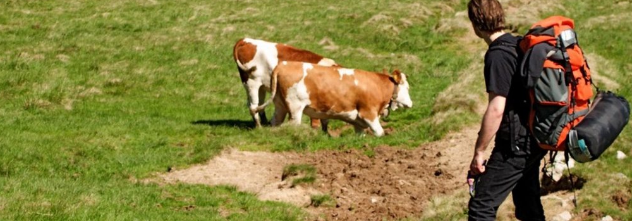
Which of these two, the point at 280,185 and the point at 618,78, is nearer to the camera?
the point at 280,185

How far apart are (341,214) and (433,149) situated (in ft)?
15.6

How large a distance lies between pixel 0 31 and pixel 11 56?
4.47 m

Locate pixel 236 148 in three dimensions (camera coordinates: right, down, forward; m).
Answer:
(-1.52, 0.72, 15.59)

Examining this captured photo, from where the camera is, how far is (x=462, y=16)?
33.1m

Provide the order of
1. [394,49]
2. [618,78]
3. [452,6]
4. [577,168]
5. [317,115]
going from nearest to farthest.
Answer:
[577,168] < [317,115] < [618,78] < [394,49] < [452,6]

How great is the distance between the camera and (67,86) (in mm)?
21396

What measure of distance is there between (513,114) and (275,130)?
10.1 m

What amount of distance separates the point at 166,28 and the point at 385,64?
9.51 m

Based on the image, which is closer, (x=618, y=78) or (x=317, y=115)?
(x=317, y=115)

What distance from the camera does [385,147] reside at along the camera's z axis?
1573cm

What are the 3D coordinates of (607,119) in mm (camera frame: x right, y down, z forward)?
(2407, 73, 6852)

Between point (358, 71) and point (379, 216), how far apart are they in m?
6.61

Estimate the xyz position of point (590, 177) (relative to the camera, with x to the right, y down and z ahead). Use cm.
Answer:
(402, 98, 1215)

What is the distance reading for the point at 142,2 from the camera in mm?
36642

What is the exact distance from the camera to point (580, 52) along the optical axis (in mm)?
6918

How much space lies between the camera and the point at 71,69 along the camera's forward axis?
23.5m

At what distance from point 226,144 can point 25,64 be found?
34.0 feet

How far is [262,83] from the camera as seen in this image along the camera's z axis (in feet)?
61.7

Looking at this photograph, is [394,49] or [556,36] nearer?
[556,36]

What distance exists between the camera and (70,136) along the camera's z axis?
1626 cm

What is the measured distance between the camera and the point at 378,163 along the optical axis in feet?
46.6

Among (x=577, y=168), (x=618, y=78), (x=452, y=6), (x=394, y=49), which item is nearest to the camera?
(x=577, y=168)
